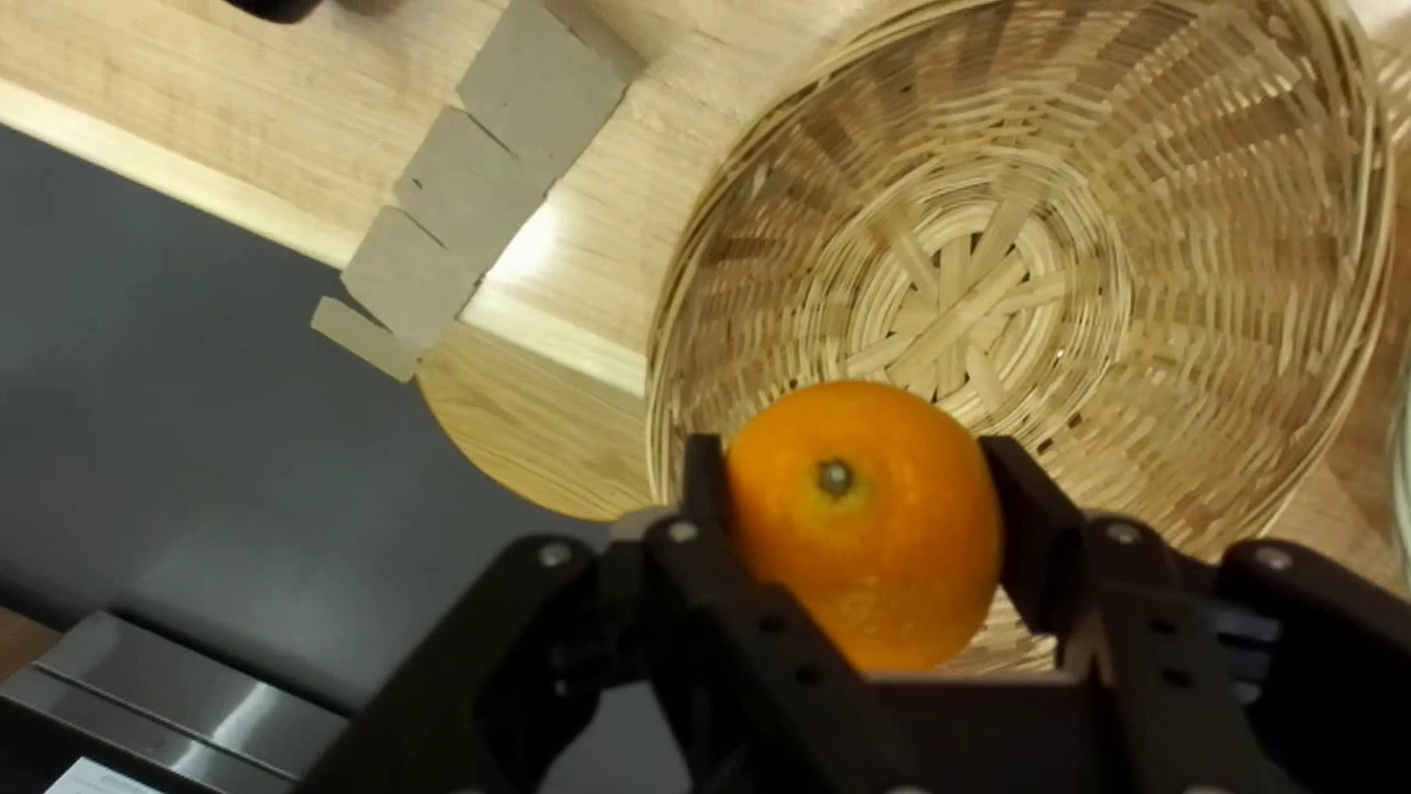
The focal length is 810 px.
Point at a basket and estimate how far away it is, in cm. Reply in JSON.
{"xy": [993, 308], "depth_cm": 26.3}
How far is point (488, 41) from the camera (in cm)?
25.9
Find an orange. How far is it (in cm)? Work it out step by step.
Pixel: (882, 551)
Opposite edges: (762, 410), (985, 617)
Apparent size = √((985 − 762)² + (617 − 410)²) = 304 px
Real size ≈ 5.4 cm
Distance from the camera = focal length × real size / apparent size = 810 × 5.4 / 304 = 14.4 cm
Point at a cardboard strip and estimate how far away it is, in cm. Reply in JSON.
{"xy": [473, 175], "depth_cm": 28.3}
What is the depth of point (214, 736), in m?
2.050
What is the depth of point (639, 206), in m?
0.277
